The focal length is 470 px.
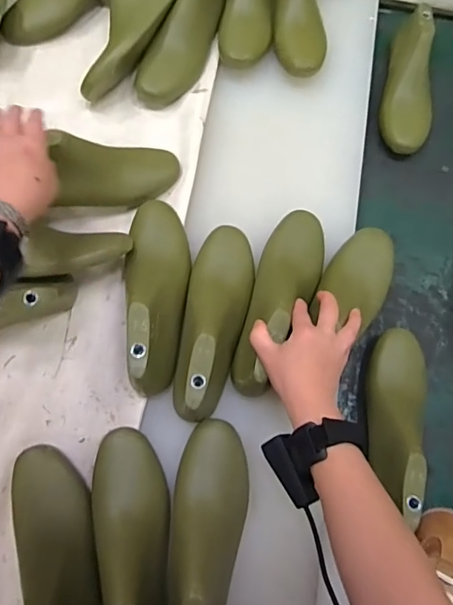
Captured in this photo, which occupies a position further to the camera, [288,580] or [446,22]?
[446,22]

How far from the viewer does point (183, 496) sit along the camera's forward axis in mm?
500

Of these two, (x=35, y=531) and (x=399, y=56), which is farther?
(x=399, y=56)

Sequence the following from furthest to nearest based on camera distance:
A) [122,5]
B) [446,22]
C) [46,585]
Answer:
[446,22] → [122,5] → [46,585]

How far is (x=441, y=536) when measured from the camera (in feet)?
1.664

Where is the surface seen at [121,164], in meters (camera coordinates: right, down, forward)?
(-0.137, -0.180, 0.601)

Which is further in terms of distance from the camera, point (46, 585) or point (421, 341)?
point (421, 341)

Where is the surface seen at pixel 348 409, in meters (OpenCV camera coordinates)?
(0.163, 0.142, 0.627)

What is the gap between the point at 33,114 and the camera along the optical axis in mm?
484

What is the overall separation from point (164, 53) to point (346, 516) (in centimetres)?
63.6

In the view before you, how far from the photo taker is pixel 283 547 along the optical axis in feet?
1.737

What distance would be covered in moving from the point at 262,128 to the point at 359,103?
6.22 inches

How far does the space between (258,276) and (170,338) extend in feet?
0.441

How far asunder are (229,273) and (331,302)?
0.457 ft

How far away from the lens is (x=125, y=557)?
0.458 m

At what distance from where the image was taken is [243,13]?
2.292 ft

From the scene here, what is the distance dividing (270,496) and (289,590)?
9.9 centimetres

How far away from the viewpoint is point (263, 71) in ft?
2.335

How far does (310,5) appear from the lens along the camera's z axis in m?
0.707

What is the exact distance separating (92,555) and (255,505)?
0.184 metres

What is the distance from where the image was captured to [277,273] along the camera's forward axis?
21.77 inches

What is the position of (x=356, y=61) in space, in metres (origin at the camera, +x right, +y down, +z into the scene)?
(0.203, -0.376, 0.729)

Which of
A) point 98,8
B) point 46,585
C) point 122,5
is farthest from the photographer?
point 98,8
